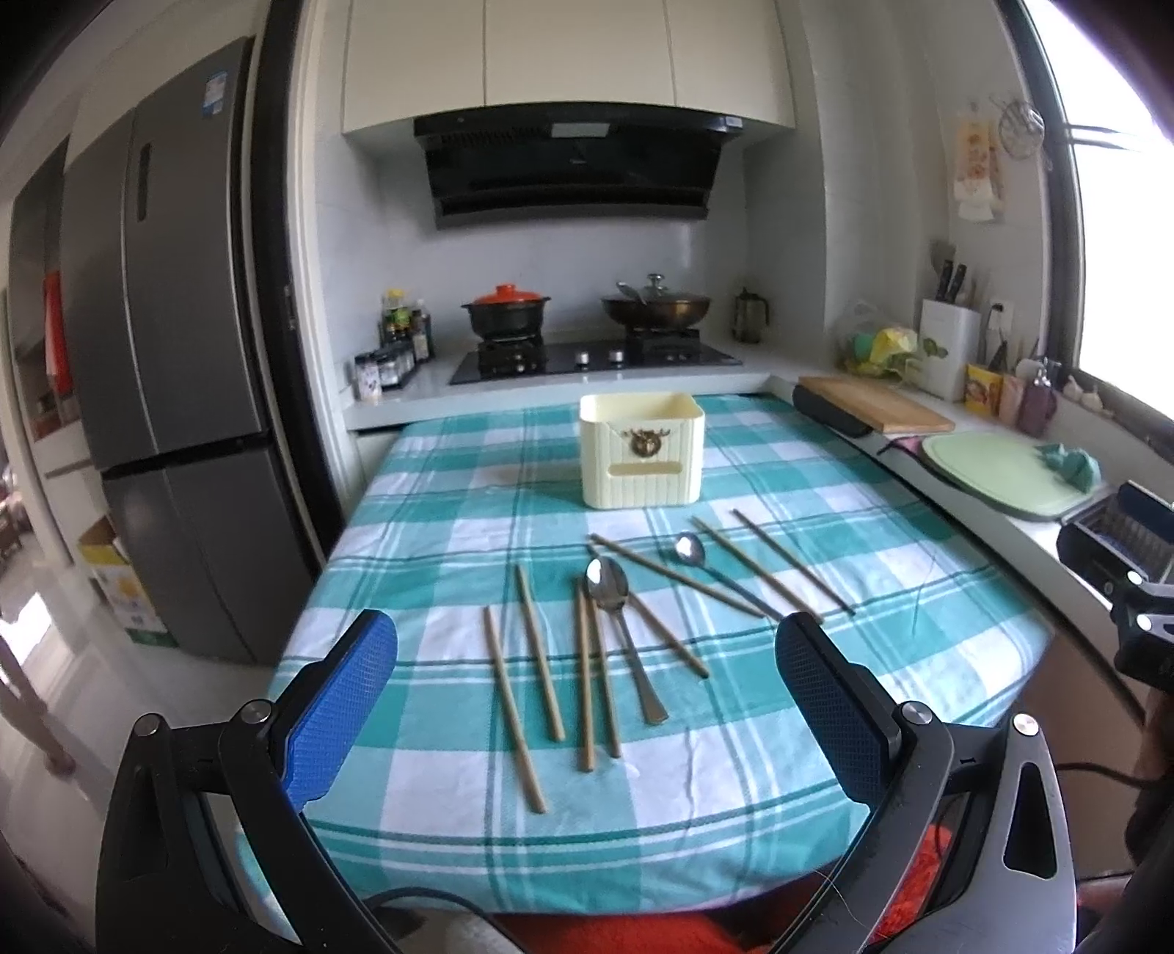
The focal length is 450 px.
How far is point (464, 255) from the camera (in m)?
1.31
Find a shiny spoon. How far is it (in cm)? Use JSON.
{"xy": [605, 574], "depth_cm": 45.6}
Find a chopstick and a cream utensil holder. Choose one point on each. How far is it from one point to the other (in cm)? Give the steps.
Chopstick: pixel (527, 773), depth ≈ 27.3 cm
Cream utensil holder: pixel (642, 442), depth ≈ 56.0 cm
Difference across the image ≈ 28.1 cm
Depth difference = 56.0 − 27.3 = 28.7 cm
Total distance = √(difference across the image² + depth difference²) = √(28.1² + 28.7²) = 40.2 cm
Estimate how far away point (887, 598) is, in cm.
40.1
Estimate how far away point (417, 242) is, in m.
1.26
